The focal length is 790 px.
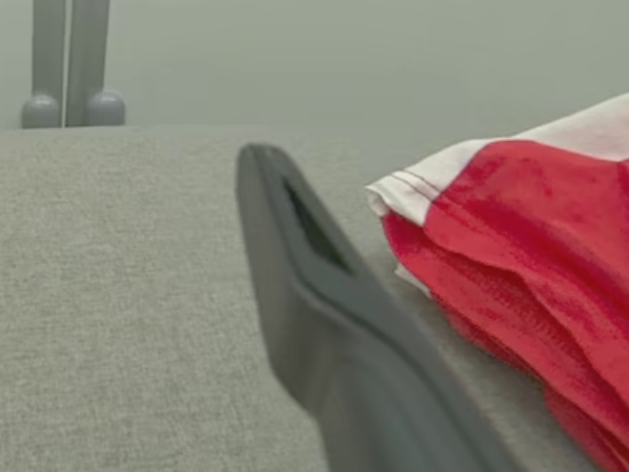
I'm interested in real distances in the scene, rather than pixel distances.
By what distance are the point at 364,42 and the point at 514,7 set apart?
0.172 m

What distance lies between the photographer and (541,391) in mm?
323

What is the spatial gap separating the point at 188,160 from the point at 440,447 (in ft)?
1.209

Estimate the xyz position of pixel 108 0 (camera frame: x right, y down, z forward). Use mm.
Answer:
(-189, -226, 725)

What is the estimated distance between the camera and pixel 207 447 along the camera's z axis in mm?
265

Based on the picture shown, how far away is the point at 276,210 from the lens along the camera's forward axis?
3.83 inches

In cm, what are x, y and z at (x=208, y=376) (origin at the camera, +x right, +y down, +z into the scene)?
(-3.7, 5.0, 28.9)

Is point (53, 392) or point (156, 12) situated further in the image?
point (156, 12)

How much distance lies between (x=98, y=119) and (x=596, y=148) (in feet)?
1.772

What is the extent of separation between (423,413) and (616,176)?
264 millimetres

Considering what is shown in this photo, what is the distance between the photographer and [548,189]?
1.044ft

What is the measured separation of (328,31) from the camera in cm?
84.8

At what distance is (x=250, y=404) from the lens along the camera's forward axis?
11.21 inches

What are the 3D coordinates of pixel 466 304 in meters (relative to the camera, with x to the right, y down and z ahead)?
(0.052, 0.023, 0.321)

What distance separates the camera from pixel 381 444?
0.077 m

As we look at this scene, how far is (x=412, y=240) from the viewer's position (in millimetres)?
349

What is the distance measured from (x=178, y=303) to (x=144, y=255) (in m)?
0.035

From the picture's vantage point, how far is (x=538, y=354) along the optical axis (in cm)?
30.6

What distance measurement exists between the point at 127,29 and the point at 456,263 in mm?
527
